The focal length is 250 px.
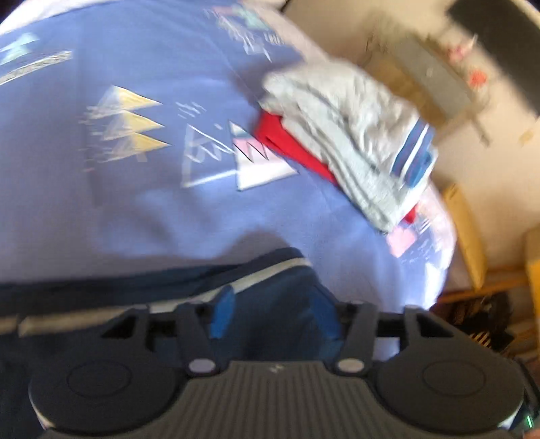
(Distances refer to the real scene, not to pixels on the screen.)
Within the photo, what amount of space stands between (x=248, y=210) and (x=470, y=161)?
1.317 m

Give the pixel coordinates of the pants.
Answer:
(270, 290)

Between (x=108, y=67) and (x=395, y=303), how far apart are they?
496 mm

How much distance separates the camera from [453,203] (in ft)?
3.241

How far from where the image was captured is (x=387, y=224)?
0.961 ft

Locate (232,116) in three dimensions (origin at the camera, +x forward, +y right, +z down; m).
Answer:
(0.285, -0.053, -0.143)

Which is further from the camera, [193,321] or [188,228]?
[188,228]

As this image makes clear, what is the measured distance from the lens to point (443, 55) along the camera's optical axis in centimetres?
67.3

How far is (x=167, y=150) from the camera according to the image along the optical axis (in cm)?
23.1

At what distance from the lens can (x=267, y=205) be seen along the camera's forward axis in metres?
0.257

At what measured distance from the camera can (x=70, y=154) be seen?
18.1cm

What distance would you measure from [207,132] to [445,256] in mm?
424

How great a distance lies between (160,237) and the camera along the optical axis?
0.649 feet

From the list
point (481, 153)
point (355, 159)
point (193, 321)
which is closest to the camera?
point (193, 321)

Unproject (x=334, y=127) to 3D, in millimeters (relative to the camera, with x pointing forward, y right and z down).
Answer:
(271, 70, -123)

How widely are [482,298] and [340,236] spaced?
1.213 m

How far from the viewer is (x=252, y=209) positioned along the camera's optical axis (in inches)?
9.77

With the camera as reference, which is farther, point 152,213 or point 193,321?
point 152,213
